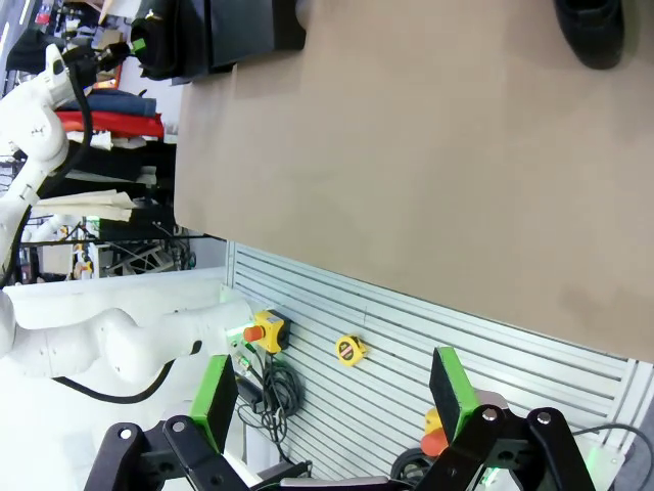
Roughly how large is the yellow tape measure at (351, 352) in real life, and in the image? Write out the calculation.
Physical size ~ 5.7 cm
Edge pixels: (341, 337), (357, 361)
Apparent size = sqrt((357 - 341)**2 + (361 - 337)**2) = 29 px
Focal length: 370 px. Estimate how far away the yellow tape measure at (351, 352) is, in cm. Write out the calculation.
Distance = focal length * physical size / apparent size = 370 * 5.7 / 29 = 72.7 cm
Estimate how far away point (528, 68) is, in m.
0.34
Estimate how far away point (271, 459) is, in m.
1.02
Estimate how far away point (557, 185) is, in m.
0.33
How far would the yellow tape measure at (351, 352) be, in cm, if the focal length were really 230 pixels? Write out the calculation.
Distance = focal length * physical size / apparent size = 230 * 5.7 / 29 = 45.2 cm
